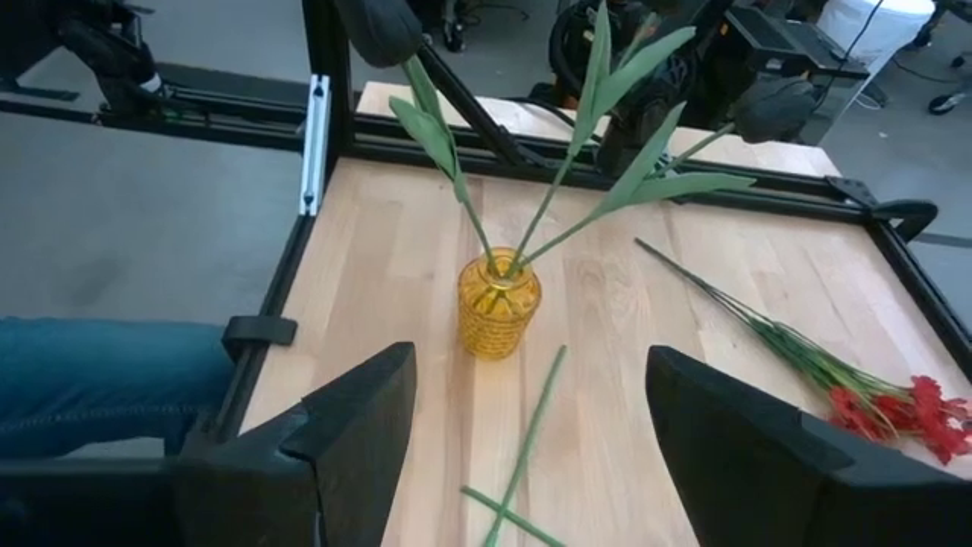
Q: I'm curious how wide the yellow vase is. (Unit: centimetres) Format: JSON
A: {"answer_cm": 6.8}
Q: Depth to the yellow vase, please. (Unit: centimetres) Format: JSON
A: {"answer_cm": 40.4}
